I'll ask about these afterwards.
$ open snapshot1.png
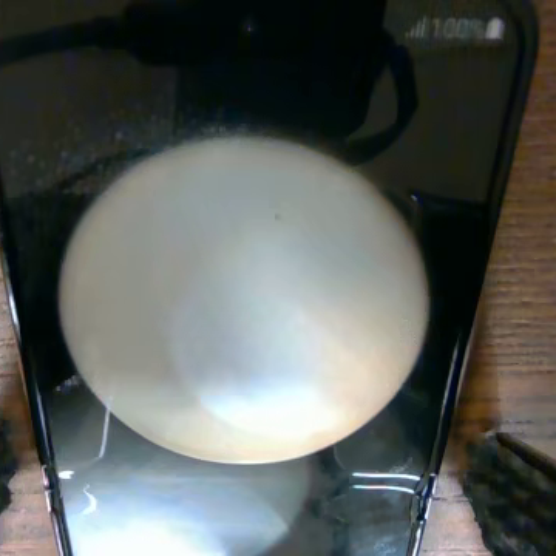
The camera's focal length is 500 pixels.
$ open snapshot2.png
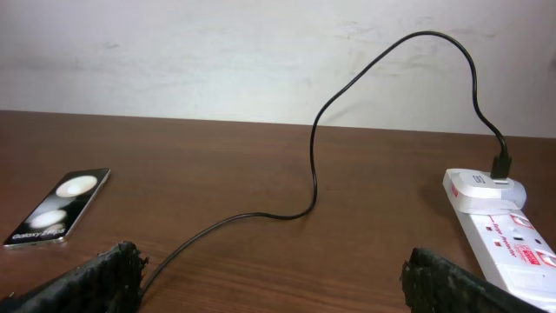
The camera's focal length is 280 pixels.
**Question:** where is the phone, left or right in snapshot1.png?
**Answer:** right

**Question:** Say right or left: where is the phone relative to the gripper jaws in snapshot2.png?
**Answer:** left

